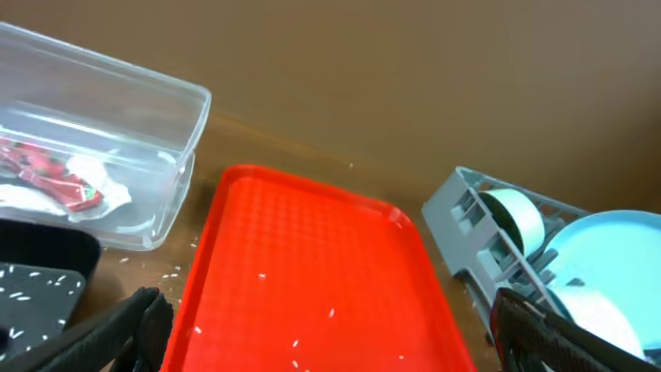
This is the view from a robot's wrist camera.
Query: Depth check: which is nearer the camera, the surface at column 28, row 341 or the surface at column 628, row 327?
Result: the surface at column 28, row 341
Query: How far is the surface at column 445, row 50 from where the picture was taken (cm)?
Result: 54.2 centimetres
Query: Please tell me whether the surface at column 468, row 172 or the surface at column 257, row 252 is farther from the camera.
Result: the surface at column 468, row 172
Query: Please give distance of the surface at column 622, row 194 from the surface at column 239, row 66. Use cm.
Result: 86.7 centimetres
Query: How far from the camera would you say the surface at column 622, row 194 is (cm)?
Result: 75.7 centimetres
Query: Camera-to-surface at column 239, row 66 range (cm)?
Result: 52.8 centimetres
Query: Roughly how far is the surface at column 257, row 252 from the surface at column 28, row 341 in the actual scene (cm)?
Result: 19.6 centimetres
